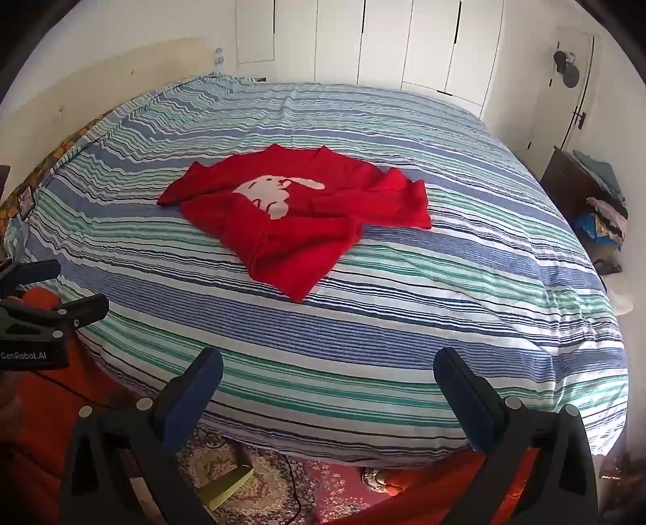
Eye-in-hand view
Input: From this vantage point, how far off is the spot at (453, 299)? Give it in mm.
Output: 325 mm
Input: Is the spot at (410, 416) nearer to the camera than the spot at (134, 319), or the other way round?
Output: the spot at (410, 416)
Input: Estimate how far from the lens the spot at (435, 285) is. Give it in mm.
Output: 337 mm
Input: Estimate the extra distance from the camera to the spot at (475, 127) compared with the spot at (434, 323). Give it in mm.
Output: 643 mm
